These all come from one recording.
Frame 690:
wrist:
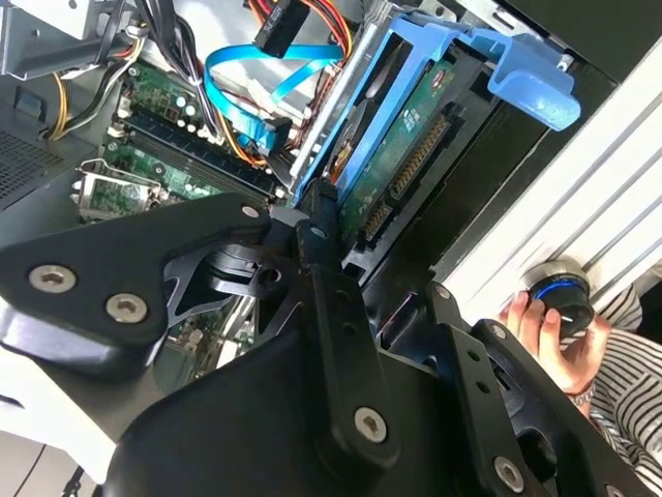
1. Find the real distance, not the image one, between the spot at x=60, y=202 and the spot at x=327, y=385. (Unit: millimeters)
369 mm
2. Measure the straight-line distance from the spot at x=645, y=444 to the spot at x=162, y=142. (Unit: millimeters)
763 mm
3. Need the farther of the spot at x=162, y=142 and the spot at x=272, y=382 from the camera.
The spot at x=162, y=142
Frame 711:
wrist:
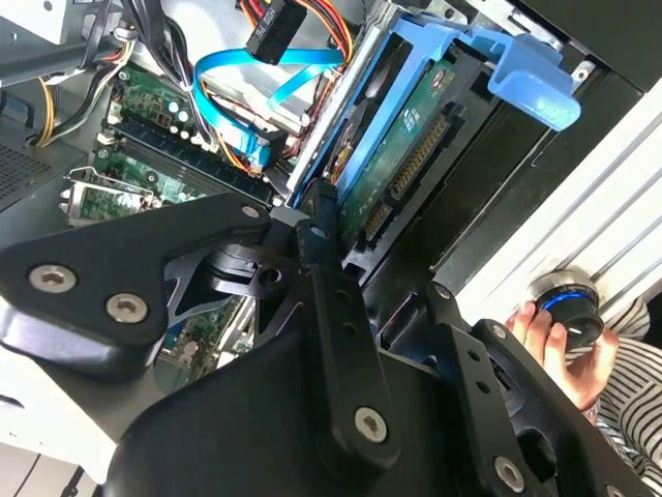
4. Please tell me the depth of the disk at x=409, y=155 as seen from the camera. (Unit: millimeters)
120 mm
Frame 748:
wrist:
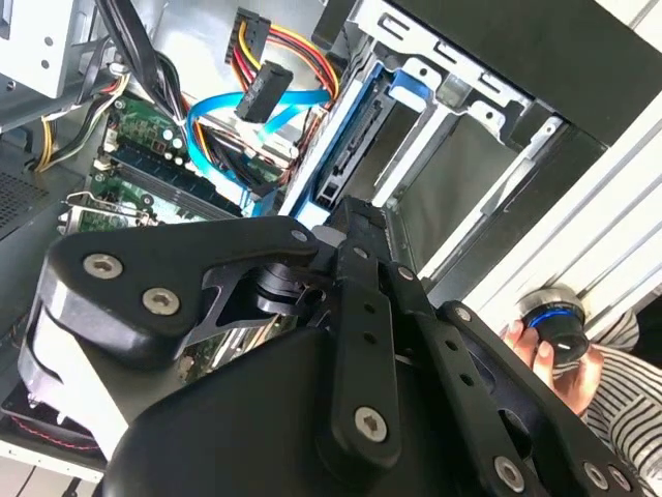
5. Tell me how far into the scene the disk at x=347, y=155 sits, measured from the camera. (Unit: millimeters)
198 mm
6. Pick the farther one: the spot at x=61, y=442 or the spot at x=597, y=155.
The spot at x=61, y=442
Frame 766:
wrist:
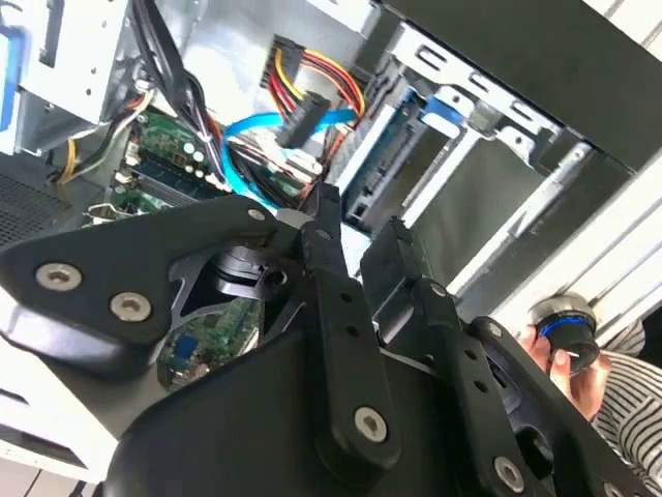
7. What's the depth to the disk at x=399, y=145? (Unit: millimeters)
197 mm
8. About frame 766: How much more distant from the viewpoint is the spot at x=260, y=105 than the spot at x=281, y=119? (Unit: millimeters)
112 mm
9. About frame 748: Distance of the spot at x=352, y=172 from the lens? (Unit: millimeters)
204 mm
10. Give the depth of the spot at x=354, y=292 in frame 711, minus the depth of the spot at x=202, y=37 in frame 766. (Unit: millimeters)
-219 mm
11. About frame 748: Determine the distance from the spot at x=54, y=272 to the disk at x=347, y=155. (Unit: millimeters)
151 mm
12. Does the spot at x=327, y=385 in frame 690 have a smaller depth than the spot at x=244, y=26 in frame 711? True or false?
True
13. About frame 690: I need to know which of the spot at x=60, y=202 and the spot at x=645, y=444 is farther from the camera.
The spot at x=645, y=444
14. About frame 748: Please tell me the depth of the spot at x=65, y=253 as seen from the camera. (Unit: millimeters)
70 mm
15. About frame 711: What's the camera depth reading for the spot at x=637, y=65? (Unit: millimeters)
155 mm
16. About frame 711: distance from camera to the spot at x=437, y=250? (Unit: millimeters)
128 mm
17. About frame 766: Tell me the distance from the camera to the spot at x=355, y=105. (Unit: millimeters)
241 mm
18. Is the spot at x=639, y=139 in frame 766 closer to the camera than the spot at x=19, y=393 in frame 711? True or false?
False
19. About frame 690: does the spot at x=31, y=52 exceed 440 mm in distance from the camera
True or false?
False
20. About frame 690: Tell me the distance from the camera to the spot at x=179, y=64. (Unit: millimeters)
272 mm
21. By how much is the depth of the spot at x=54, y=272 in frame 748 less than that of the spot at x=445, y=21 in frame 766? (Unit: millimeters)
82 mm
